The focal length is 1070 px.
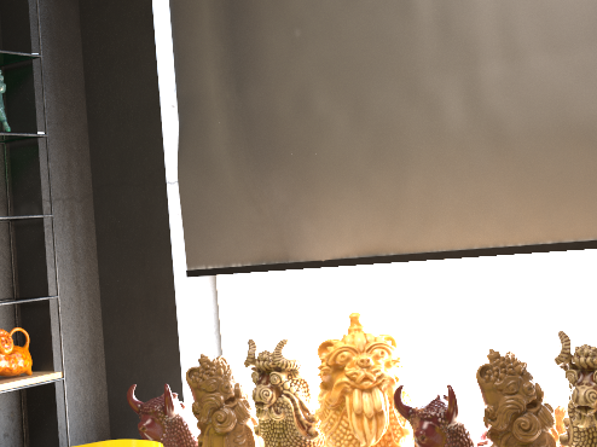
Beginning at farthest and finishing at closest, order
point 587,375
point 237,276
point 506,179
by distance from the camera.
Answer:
point 237,276
point 506,179
point 587,375

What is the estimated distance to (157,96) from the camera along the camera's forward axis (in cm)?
456

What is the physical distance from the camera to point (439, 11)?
12.5ft

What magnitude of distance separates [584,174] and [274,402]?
1261mm

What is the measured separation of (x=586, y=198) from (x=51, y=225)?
227 cm

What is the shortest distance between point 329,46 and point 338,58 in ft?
0.21

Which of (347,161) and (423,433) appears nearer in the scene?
(423,433)

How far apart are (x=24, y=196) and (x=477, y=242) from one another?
6.57 ft

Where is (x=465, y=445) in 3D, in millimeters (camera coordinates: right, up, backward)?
(486, -641, -3141)

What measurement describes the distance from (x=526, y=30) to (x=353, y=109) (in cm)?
73

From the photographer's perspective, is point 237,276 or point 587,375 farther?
point 237,276

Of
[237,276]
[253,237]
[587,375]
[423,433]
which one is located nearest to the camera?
[587,375]

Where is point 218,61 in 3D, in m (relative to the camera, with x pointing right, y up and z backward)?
(-0.33, 0.67, -4.38)

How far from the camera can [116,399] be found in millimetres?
4753

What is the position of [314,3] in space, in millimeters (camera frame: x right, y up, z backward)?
(63, 852, -4084)

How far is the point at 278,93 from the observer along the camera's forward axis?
4175 mm

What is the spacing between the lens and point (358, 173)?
13.1 ft

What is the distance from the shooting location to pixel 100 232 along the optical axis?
15.7 ft

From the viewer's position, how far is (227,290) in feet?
15.6

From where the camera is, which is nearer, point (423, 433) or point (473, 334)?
point (423, 433)

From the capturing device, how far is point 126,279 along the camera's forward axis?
185 inches

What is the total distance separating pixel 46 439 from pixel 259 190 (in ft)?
4.60

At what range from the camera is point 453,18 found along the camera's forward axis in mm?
3771
